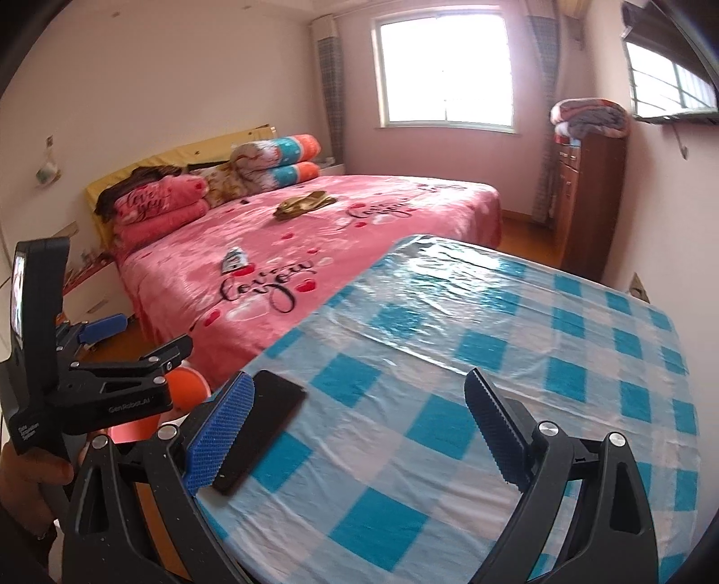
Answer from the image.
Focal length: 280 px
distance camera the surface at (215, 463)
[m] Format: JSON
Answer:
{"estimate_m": 0.071}
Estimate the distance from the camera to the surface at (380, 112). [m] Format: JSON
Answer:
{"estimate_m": 2.529}
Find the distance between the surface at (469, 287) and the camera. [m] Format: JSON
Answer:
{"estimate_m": 0.405}
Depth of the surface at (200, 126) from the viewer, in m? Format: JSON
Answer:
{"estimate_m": 1.772}
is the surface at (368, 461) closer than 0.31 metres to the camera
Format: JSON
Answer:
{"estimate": true}
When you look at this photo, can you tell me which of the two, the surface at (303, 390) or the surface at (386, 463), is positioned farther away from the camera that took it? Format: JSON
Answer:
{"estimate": "surface at (303, 390)"}
